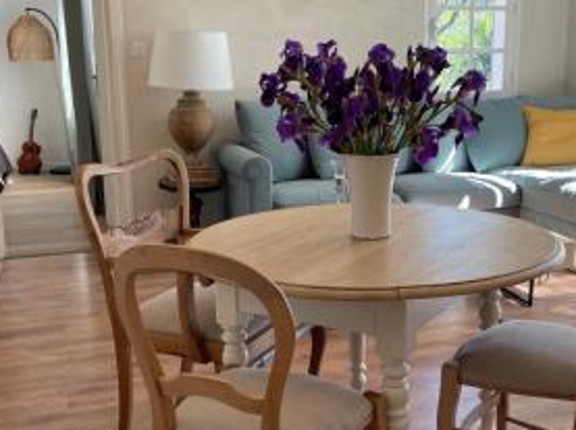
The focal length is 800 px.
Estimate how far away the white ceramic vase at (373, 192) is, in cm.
214.3
